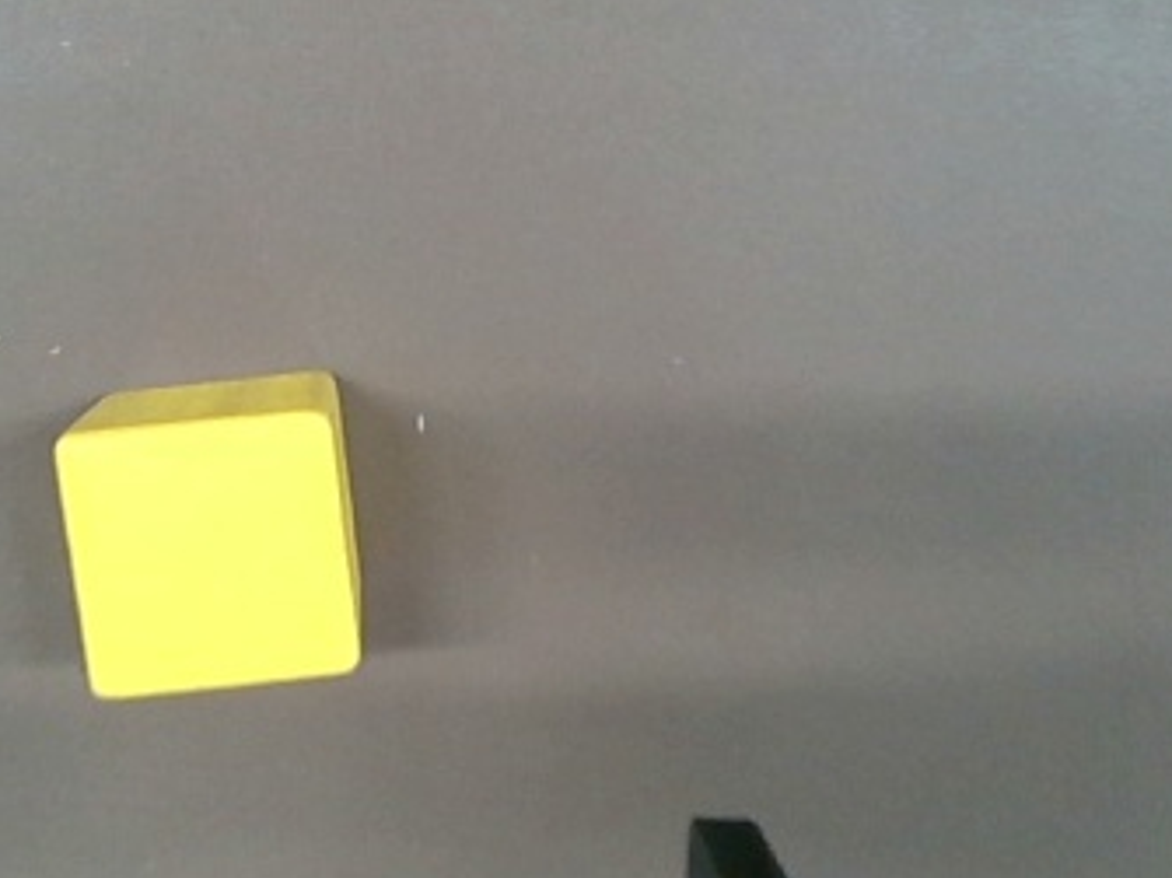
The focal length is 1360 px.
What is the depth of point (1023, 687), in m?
0.298
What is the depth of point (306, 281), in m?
0.282
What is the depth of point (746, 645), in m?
0.295
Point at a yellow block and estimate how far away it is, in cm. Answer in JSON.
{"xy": [208, 494], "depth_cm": 23.8}
